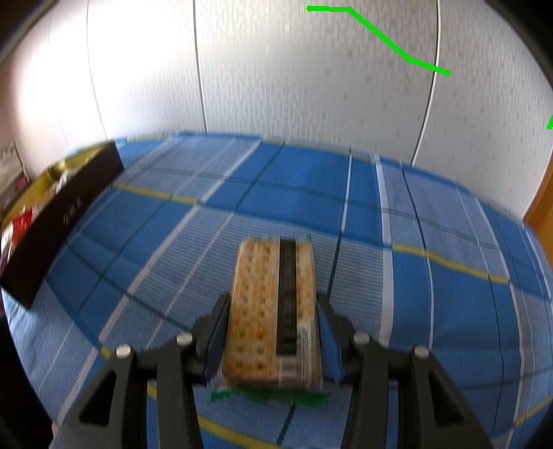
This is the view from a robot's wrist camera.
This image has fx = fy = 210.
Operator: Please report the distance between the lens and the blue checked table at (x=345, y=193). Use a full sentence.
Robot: By my estimate, the blue checked table at (x=345, y=193) is 20.1 cm from the camera.
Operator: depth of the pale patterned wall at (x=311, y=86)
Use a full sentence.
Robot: In camera coordinates, the pale patterned wall at (x=311, y=86) has a depth of 25.9 cm.
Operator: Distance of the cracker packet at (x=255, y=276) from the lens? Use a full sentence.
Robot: The z-distance from the camera to the cracker packet at (x=255, y=276) is 11.8 cm.
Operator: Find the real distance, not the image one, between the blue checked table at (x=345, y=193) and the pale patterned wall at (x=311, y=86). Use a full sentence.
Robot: The distance separating the blue checked table at (x=345, y=193) and the pale patterned wall at (x=311, y=86) is roughly 19.8 cm.
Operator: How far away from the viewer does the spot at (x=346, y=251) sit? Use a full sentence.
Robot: In this image, the depth of the spot at (x=346, y=251) is roughly 15.3 cm.
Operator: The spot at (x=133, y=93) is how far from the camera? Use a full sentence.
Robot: In this image, the depth of the spot at (x=133, y=93) is roughly 32.1 cm.
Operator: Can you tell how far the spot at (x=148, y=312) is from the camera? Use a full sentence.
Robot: The camera sees the spot at (x=148, y=312) at a depth of 11.9 cm.
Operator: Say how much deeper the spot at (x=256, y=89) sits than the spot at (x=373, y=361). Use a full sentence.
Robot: Compared with the spot at (x=373, y=361), the spot at (x=256, y=89) is farther from the lens by 22.4 cm.
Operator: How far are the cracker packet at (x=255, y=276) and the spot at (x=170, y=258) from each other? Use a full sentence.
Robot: Measured point to point, the cracker packet at (x=255, y=276) and the spot at (x=170, y=258) are 7.6 cm apart.
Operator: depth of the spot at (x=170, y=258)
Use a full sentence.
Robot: Relative to the camera, the spot at (x=170, y=258) sits at a depth of 15.0 cm.
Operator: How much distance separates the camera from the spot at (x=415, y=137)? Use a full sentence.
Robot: In camera coordinates, the spot at (x=415, y=137) has a depth of 25.6 cm.
